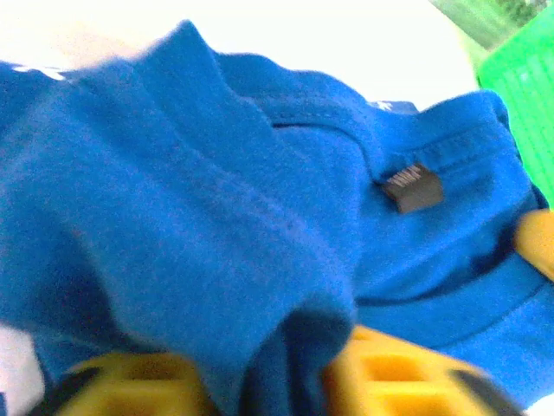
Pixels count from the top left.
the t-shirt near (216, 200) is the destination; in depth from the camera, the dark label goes closer
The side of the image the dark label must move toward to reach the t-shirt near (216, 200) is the left.
